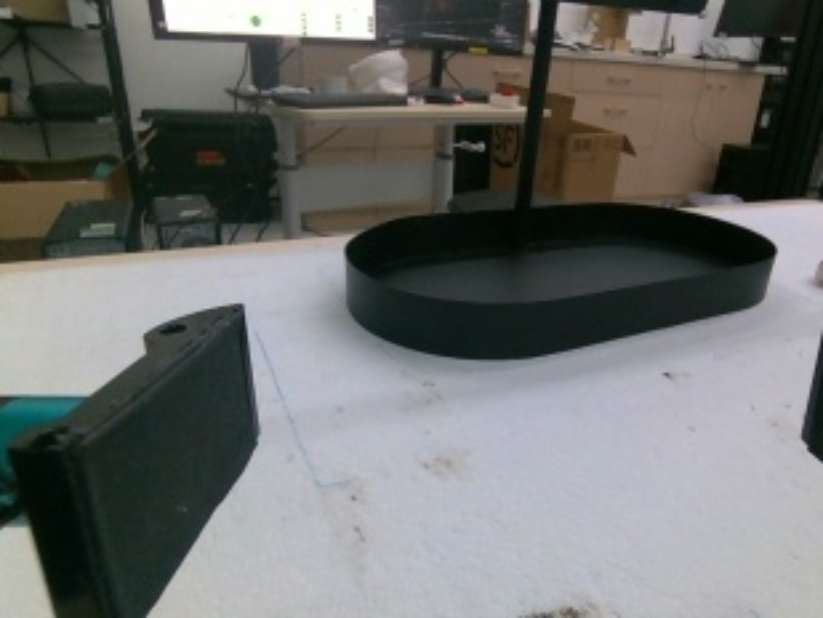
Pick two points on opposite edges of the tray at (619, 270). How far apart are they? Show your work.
Real size ≈ 25.6 cm
Edges: (347, 296), (772, 264)
Apparent size = √((772 - 347)² + (296 - 264)²) = 426 px
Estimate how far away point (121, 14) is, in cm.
257.4
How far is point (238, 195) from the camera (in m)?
2.558
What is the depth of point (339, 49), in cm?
190.9
